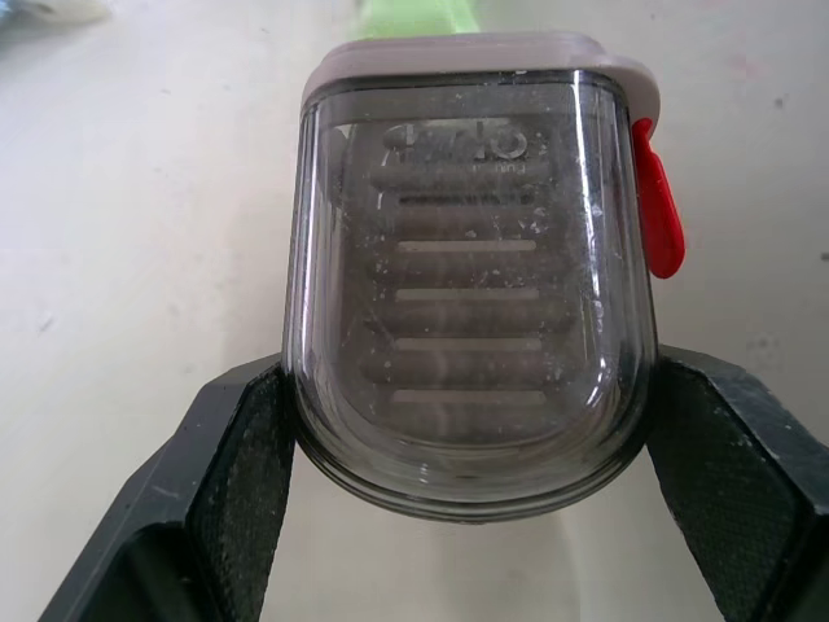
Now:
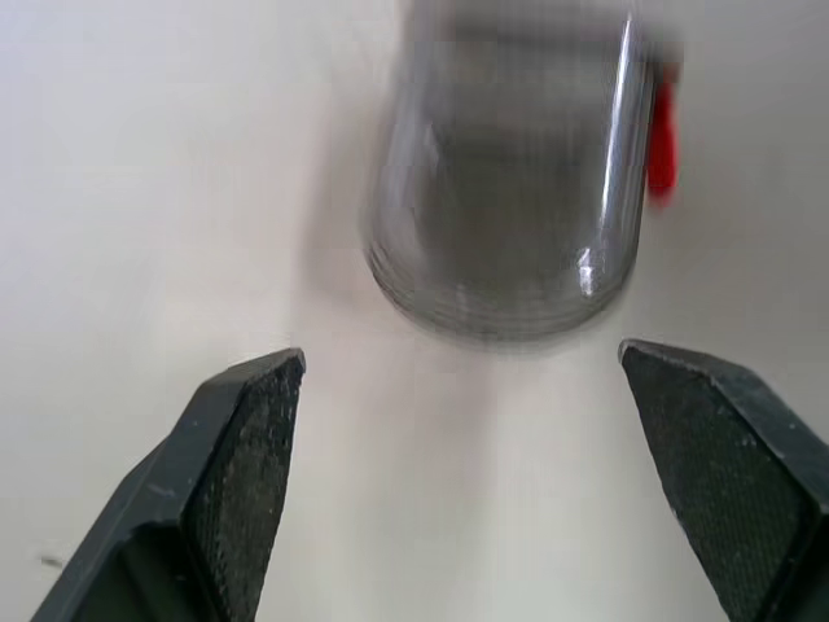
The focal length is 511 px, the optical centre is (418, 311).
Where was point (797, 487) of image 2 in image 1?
on the gripper
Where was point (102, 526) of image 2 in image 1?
on the gripper
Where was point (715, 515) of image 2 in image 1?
on the gripper
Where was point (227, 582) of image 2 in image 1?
on the gripper
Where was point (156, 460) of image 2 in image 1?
on the gripper
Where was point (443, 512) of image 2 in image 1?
out of view
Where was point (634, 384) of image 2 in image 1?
on the gripper
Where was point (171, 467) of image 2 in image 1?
on the gripper
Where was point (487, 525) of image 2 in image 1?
out of view
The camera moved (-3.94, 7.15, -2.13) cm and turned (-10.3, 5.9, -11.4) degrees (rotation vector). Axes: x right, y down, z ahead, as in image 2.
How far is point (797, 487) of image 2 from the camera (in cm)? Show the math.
Same point in image 1: it moves with the camera, so can't triangulate
Depth by eye ≈ 5.7 cm
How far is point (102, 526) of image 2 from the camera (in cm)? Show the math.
Same point in image 1: it moves with the camera, so can't triangulate
Depth by eye ≈ 5.7 cm
